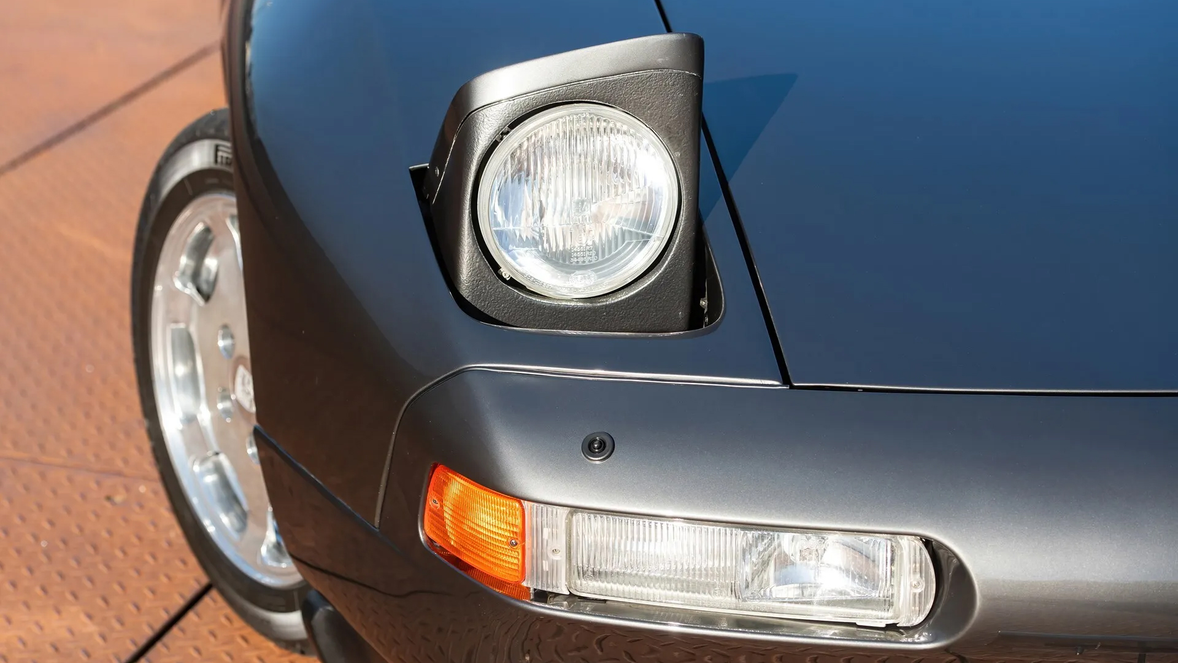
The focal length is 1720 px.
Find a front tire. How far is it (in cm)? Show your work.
Location: (206, 377)
Edge pixels: (173, 142), (253, 628)
Size in the image = √((253 − 173)² + (628 − 142)²) = 493 px
Real size ≈ 60.8 cm
Depth = focal length × real size / size in the image = 1720 × 60.8 / 493 = 212.1 cm
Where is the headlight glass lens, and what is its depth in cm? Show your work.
Location: (577, 201)
Edge pixels: (490, 250), (664, 149)
Size in the image = √((664 − 490)² + (250 − 149)²) = 201 px
Real size ≈ 17.1 cm
Depth = focal length × real size / size in the image = 1720 × 17.1 / 201 = 146.3 cm
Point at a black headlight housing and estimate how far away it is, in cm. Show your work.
Location: (541, 88)
Edge pixels: (503, 323), (645, 38)
Size in the image = √((645 − 503)² + (323 − 38)²) = 318 px
Real size ≈ 26.8 cm
Depth = focal length × real size / size in the image = 1720 × 26.8 / 318 = 145.0 cm
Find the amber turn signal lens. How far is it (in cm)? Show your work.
Location: (475, 524)
Edge pixels: (430, 480), (522, 570)
Size in the image = √((522 − 430)² + (570 − 480)²) = 129 px
Real size ≈ 10.6 cm
Depth = focal length × real size / size in the image = 1720 × 10.6 / 129 = 141.3 cm
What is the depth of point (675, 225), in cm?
145.7
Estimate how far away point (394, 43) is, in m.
1.64
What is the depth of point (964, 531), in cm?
133.5
